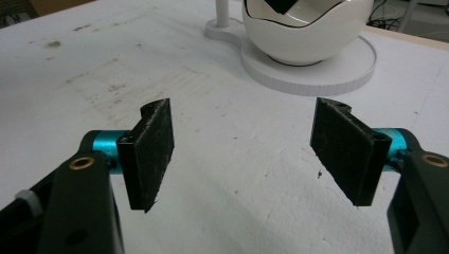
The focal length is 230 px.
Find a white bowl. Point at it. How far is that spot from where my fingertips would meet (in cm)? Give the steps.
Where the fingertips would meet: at (242, 140), depth: about 11.2 cm
White bowl: at (303, 36), depth: about 21.8 cm
Forward = object depth - fingertip depth = 21.8 - 11.2 = 10.6 cm
Right of the fingertips: about 6.7 cm
Down from the fingertips: about -9.3 cm
Straight-line distance = sqrt(forward^2 + right^2 + down^2) = sqrt(10.6^2 + 6.7^2 + (-9.3)^2) = 15.6 cm
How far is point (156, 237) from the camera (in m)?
0.155
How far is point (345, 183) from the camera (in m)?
0.087
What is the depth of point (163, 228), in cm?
15.9
